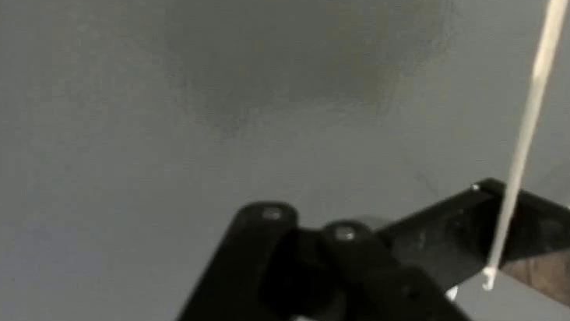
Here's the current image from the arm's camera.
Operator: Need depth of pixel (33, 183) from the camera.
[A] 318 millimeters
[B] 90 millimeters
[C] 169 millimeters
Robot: [C]
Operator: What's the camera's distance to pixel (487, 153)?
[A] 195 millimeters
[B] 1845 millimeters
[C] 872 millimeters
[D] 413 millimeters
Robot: [A]
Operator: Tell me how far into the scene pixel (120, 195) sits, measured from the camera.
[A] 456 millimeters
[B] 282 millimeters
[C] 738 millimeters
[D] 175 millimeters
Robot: [D]
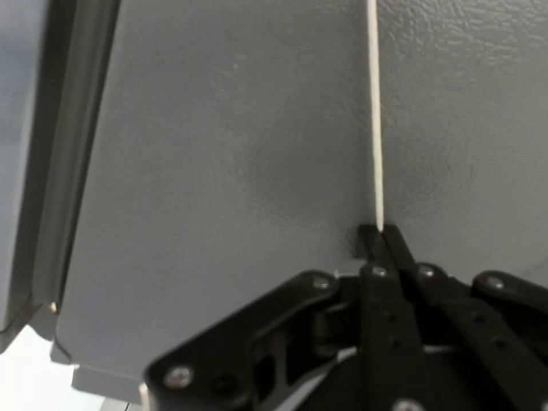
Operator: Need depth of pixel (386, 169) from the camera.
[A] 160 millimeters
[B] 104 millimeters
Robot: [A]
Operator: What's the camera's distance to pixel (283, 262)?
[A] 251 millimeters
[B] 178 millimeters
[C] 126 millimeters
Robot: [B]
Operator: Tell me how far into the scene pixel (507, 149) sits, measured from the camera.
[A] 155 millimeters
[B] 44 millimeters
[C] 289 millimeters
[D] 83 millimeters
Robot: [A]
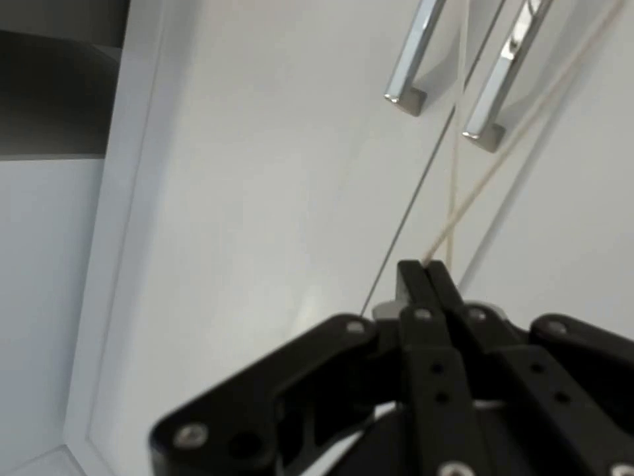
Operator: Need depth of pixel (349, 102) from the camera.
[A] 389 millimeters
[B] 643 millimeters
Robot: [A]
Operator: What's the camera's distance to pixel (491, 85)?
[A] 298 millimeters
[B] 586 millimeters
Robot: [A]
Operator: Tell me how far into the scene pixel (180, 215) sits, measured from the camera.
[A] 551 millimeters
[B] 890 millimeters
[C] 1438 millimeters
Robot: [A]
